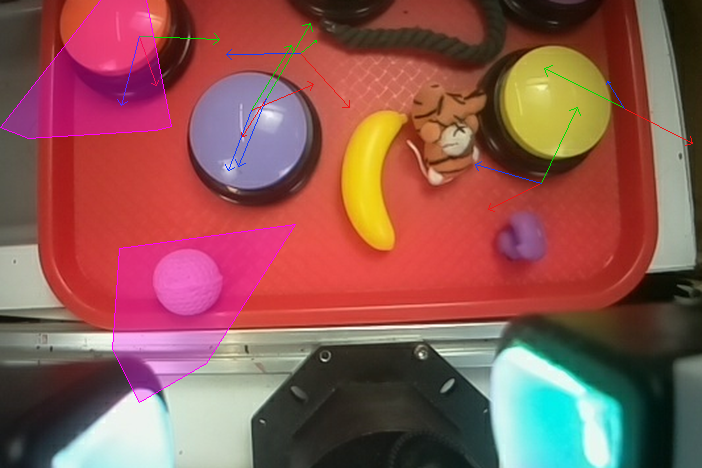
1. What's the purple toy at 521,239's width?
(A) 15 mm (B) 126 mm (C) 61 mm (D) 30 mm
D
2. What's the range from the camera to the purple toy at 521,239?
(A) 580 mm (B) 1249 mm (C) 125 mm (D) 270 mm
D
